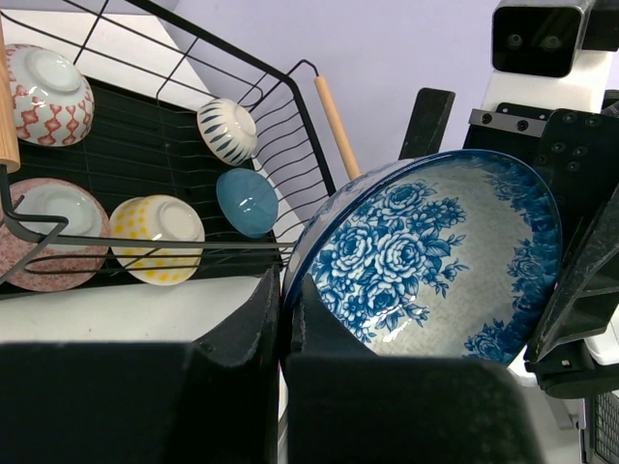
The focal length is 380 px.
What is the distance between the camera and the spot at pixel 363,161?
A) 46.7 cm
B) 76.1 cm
B)
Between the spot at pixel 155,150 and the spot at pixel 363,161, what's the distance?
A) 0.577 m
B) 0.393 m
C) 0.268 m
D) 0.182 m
B)
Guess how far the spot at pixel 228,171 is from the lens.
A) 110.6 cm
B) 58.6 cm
B)
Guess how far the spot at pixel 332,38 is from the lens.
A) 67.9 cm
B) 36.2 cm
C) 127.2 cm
A)
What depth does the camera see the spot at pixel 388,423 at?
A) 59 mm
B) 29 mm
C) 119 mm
B)
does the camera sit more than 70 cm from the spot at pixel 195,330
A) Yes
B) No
B)
